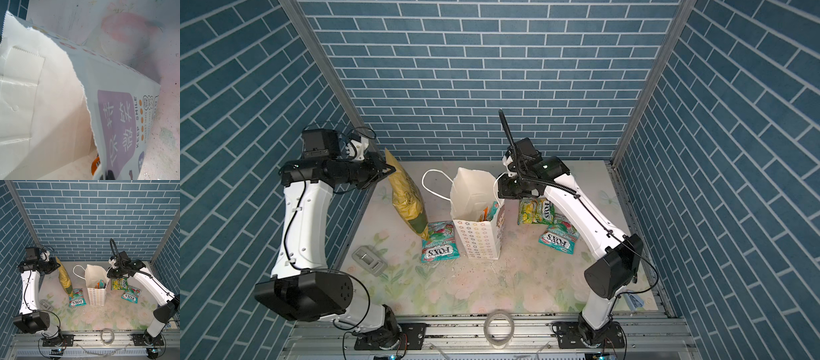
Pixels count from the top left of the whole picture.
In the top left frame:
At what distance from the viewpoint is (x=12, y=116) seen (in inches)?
7.23

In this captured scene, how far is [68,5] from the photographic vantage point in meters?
0.499

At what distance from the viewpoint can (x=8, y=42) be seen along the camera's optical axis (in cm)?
15.5

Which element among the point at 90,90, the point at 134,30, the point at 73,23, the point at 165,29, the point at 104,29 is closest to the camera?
the point at 90,90

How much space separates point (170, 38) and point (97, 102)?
31.9cm

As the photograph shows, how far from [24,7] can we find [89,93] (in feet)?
2.439

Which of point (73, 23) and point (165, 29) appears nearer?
point (165, 29)

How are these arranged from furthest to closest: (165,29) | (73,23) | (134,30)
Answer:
(73,23), (134,30), (165,29)

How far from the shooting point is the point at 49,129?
0.225 metres

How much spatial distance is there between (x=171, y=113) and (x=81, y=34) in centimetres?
34.9

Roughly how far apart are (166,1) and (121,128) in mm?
361

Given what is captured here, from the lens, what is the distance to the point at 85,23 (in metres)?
0.449

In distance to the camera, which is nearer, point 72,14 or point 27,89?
point 27,89

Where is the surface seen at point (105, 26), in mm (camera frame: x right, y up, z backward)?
(50, 176, -408)

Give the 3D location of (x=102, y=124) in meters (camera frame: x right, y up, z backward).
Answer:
(0.008, -0.021, -0.082)

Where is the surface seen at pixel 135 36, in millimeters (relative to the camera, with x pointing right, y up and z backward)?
(125, 131, -355)

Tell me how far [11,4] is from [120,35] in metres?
0.520

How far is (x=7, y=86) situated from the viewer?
0.172 metres

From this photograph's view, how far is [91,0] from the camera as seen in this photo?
17.63 inches

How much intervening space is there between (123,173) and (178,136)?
10.11 inches

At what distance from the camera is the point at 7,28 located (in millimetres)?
145

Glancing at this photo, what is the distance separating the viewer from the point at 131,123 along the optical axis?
0.114 metres

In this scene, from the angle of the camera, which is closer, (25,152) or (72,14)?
(25,152)
